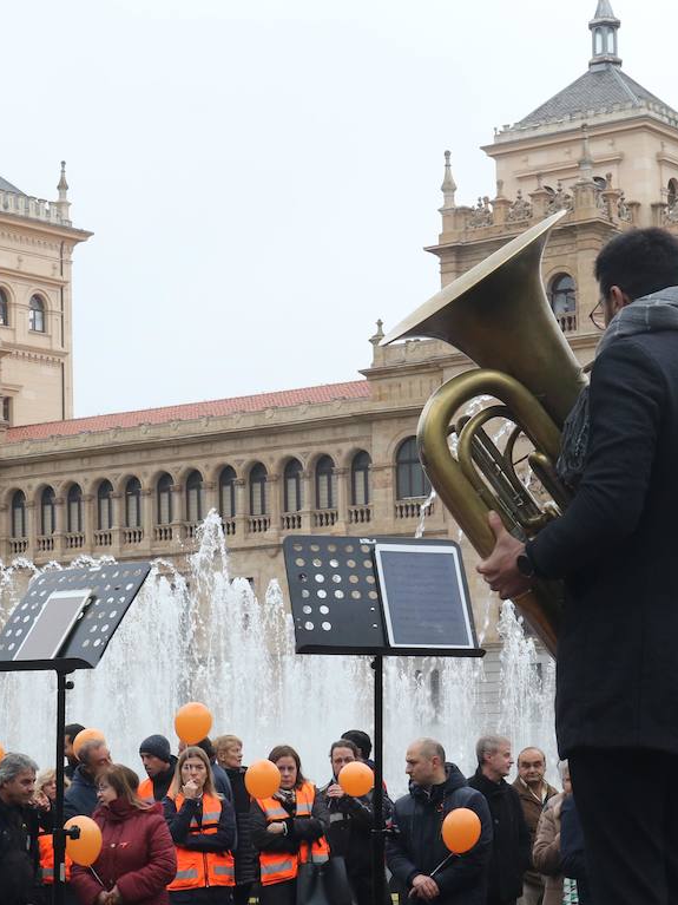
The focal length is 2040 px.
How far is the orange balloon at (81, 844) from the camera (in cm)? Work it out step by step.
Endpoints: (83, 815), (83, 867)
Physical size ≈ 22.1 cm
Size in pixels = 867 - 815 = 52 px
Distance from the camera = focal length · physical size / size in pixels = 2040 · 22.1 / 52 = 867.0 cm
